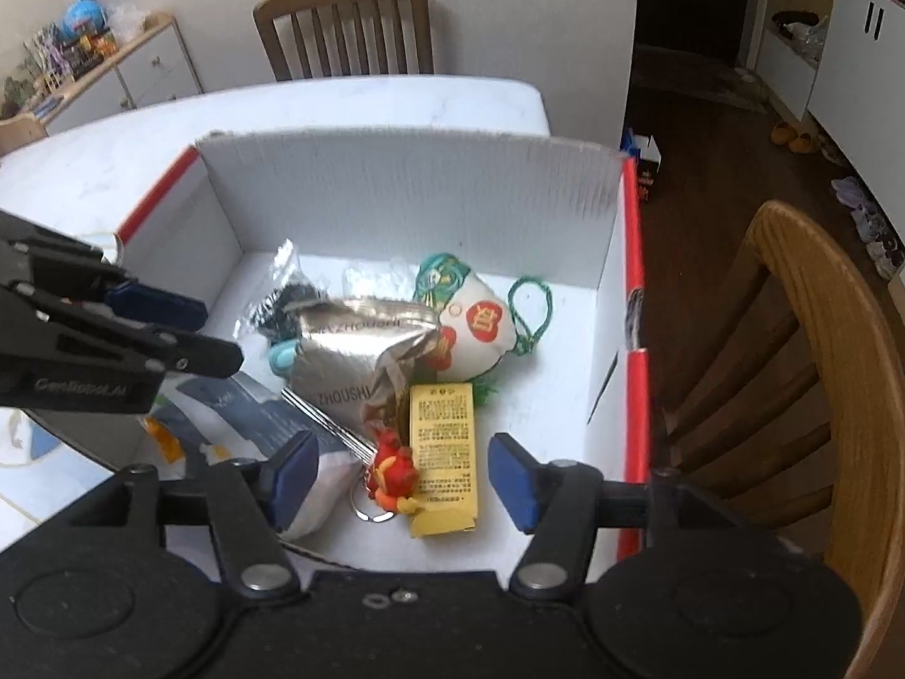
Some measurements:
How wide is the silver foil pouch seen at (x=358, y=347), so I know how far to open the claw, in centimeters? 6.0
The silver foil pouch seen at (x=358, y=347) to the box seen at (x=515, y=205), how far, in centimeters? 12.6
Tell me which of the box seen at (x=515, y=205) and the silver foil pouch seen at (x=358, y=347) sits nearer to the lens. silver foil pouch
